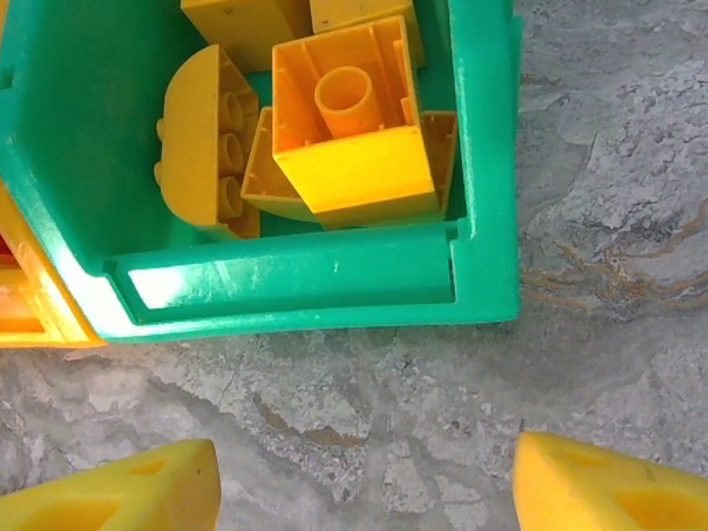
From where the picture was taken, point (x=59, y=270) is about 5.7 in away.
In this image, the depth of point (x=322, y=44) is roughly 5.1 in.
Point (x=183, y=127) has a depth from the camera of 6.6 in.
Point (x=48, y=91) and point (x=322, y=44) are 2.7 in apart.
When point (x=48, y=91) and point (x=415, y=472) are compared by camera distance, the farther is point (x=415, y=472).
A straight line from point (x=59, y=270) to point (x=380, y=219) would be 3.4 in long.
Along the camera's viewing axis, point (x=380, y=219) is 5.6 in out.
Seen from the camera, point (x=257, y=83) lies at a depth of 7.8 in.
